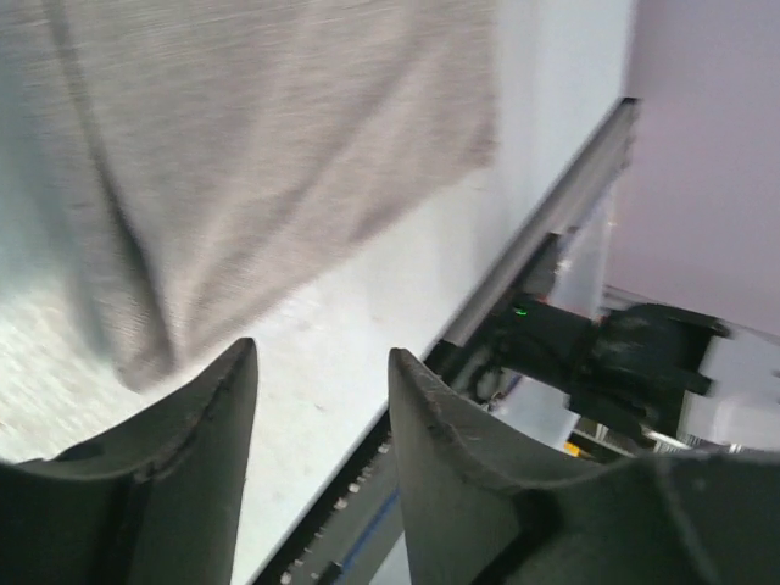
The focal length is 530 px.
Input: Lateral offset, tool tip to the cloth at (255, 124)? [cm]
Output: 2.4 left
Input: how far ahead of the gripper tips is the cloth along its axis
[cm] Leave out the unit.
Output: 8.6
